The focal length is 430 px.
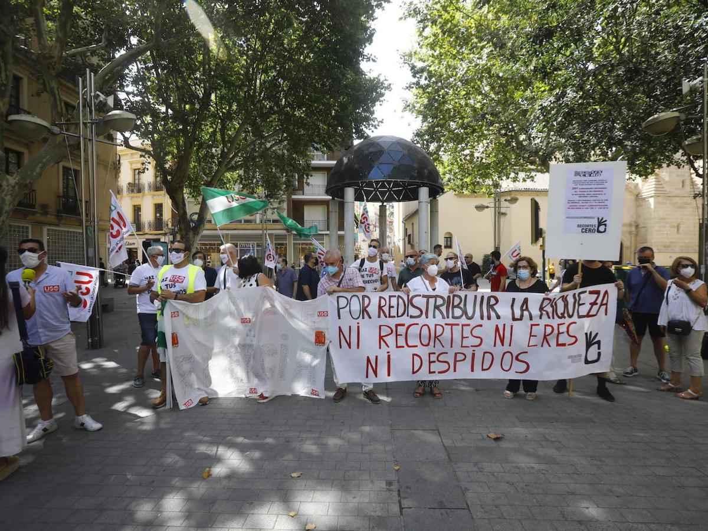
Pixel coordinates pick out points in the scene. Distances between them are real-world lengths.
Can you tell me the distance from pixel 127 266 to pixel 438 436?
2890 cm

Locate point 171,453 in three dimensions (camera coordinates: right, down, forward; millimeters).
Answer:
(-1628, 1678, 3882)

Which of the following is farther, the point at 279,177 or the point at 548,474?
the point at 279,177

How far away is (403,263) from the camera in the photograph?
9976 mm

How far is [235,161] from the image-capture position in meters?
19.7

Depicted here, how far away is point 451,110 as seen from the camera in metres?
17.8

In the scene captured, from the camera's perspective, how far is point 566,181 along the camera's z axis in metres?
5.39

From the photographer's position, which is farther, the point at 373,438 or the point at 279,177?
the point at 279,177

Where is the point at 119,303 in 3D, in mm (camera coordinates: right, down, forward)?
(-9359, 1525, 17410)

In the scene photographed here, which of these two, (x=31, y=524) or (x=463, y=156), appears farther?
(x=463, y=156)

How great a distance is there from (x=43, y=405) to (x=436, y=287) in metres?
4.35

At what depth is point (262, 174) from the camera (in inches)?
783

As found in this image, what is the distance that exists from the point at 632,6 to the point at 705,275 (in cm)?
630

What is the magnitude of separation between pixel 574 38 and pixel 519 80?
364 cm

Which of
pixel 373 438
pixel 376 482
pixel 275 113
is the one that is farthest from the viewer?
pixel 275 113

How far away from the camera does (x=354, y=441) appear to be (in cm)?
409

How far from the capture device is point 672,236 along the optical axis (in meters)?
35.5

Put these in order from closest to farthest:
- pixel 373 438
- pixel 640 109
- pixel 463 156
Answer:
pixel 373 438 < pixel 640 109 < pixel 463 156

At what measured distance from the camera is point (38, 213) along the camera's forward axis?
19610 millimetres

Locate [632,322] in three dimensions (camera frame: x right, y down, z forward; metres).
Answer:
(3.99, 0.82, 6.13)

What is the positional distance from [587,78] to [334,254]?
8.52m

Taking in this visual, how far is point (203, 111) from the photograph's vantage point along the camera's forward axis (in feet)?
48.7

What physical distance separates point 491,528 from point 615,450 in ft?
5.97
